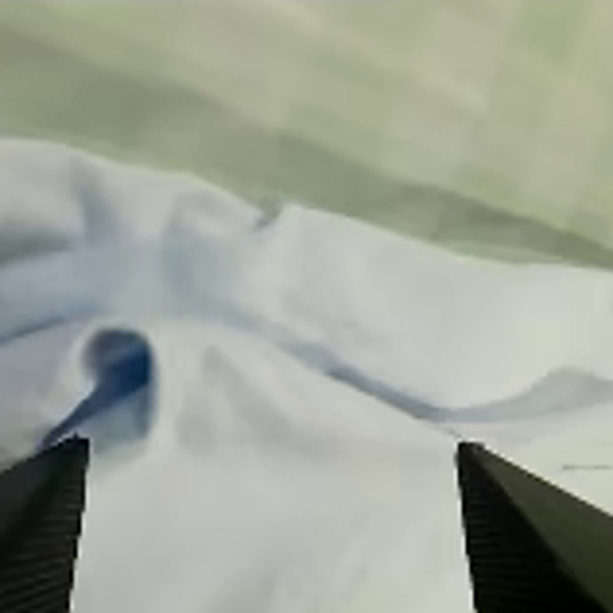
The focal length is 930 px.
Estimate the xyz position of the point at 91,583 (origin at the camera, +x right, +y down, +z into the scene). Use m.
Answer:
(-0.058, 0.074, 0.246)

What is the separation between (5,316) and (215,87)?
7.1 cm

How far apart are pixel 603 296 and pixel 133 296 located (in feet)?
0.790

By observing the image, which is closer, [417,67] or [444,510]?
[417,67]

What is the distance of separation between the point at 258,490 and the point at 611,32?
0.197m

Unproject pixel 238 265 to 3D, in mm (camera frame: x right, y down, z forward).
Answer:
(-17, -10, 240)

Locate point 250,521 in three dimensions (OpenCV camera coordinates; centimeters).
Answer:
(-1.7, 6.6, 28.5)

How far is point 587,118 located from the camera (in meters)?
0.336

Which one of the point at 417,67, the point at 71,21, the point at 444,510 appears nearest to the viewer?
the point at 71,21

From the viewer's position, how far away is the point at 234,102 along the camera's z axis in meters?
0.222

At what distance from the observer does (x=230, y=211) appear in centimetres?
23.3

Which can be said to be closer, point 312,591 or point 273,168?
point 273,168

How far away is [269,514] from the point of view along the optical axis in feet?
0.952

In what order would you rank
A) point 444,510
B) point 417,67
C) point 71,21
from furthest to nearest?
point 444,510 > point 417,67 > point 71,21

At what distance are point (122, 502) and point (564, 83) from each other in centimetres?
19.9

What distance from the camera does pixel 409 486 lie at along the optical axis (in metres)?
0.344

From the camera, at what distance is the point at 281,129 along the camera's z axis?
236 mm

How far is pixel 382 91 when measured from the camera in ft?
0.841

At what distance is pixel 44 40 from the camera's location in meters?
0.183

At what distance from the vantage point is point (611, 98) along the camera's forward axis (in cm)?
34.2

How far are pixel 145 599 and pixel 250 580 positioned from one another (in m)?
0.043

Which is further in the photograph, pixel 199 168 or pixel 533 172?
pixel 533 172
